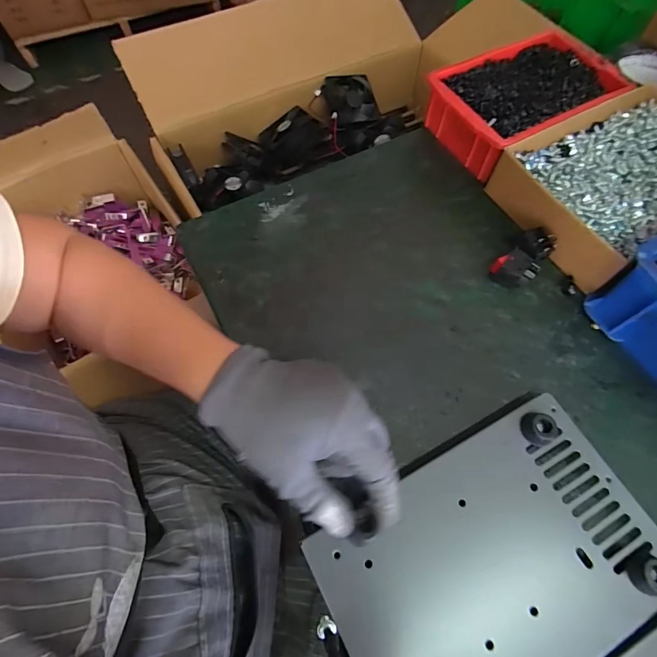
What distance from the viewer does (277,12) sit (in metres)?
0.65

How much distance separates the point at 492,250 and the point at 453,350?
0.13 m

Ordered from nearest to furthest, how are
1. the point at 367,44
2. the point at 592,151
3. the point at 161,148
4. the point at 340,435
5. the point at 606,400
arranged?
the point at 340,435 → the point at 606,400 → the point at 592,151 → the point at 161,148 → the point at 367,44

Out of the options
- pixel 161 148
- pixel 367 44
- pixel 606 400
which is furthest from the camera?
pixel 367 44

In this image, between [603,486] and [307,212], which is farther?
[307,212]

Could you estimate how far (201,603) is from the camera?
28.3cm

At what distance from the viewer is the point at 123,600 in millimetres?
235

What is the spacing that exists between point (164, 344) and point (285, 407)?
0.11 meters

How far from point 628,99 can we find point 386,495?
49.4 centimetres

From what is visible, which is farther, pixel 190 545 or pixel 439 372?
pixel 439 372

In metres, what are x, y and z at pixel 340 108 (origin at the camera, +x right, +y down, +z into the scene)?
(0.022, -0.410, 0.717)

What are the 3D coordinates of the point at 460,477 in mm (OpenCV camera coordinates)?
(99, 112, 289)

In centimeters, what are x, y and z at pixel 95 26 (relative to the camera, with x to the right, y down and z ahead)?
(-101.4, -131.5, 167.4)

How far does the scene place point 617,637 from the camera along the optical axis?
0.24 m

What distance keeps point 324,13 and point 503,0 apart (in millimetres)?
337

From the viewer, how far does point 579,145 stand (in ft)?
1.35

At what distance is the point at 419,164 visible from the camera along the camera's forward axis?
0.45m

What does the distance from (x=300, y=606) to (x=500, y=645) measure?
25.0 cm

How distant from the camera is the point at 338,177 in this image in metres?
0.45

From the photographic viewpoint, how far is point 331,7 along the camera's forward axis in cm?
69.7

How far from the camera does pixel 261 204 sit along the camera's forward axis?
16.50 inches

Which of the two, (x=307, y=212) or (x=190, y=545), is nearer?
(x=190, y=545)

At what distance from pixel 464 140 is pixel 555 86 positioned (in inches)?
4.52
